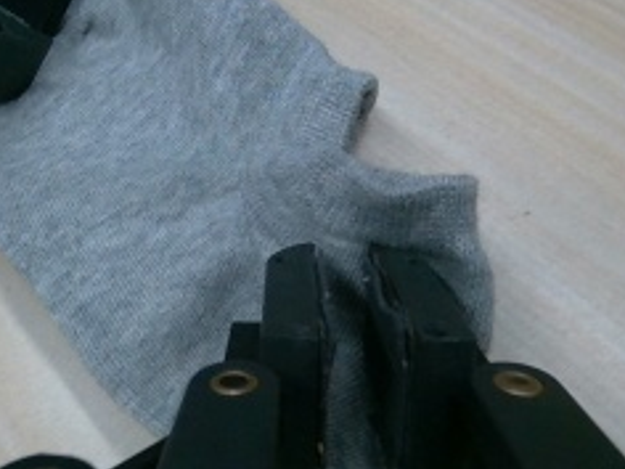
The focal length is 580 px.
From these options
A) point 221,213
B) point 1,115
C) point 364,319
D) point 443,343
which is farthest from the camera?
point 1,115

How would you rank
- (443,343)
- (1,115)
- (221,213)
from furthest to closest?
(1,115)
(221,213)
(443,343)

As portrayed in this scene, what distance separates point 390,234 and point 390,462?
1.43 inches

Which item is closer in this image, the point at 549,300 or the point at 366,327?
the point at 366,327

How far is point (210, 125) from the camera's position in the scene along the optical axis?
5.04 inches

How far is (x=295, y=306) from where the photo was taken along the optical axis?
7.8 cm

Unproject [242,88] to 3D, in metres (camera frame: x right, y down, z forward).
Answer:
(-0.015, -0.032, 0.126)

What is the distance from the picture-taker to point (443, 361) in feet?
0.231

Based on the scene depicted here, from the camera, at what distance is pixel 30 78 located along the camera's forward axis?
0.504ft

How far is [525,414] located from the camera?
62mm

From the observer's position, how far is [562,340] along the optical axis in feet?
0.375

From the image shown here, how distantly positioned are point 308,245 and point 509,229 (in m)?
0.052

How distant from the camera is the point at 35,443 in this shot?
0.378 feet

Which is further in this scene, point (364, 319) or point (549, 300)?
point (549, 300)

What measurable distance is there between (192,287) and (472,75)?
0.089m

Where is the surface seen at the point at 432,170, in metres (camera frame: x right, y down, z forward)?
(0.027, -0.014, 0.134)

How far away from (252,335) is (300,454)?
0.019m

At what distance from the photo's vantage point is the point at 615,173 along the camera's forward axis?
0.423 ft

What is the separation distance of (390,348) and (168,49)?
0.330 feet

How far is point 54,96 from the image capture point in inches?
5.82

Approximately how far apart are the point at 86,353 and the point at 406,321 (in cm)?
6.0

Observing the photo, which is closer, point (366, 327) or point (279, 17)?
point (366, 327)

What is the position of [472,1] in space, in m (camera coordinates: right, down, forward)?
(0.042, -0.061, 0.155)
